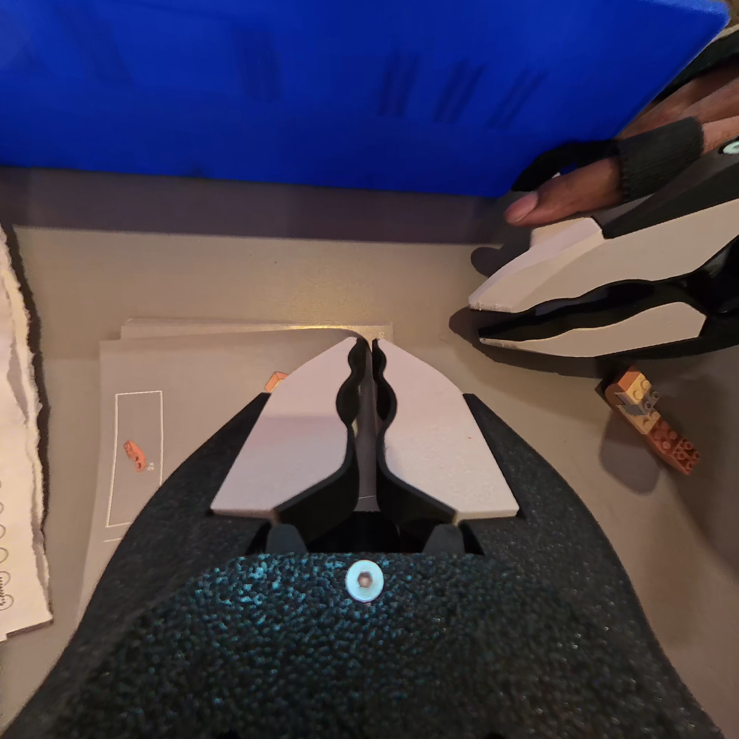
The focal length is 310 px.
[INFO] the point at <364, 225> depth (from camera) (m): 0.171
[INFO] the point at <482, 318> → the point at <707, 79> length (m): 0.124
[INFO] lens-to-point at <482, 318> distance (m): 0.178
